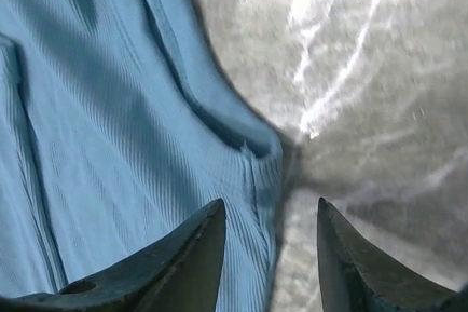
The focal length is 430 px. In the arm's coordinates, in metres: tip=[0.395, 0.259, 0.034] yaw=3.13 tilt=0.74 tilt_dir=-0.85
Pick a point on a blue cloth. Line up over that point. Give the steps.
Blue cloth: at (95, 124)
Going straight down, the gripper lands at: (297, 190)
Error right in the image ~ -0.090 m
Error up in the image ~ 0.019 m
Image right, in the arm's axes = (cos(yaw), sin(yaw)) = (cos(3.13), sin(3.13)) = (-1.000, 0.012)
Image up, in the arm's axes = (-sin(yaw), cos(yaw)) = (-0.012, -1.000)
Move = error right * image right + error up * image up = -0.090 * (-1.000, 0.012) + 0.019 * (-0.012, -1.000) = (0.090, -0.020) m
New position = tip + move = (0.395, 0.259) + (0.090, -0.020) = (0.485, 0.239) m
Distance to move = sqrt(0.090**2 + (-0.020)**2) = 0.092 m
Lined up already (within 0.02 m)? 0.092 >= 0.02, so no
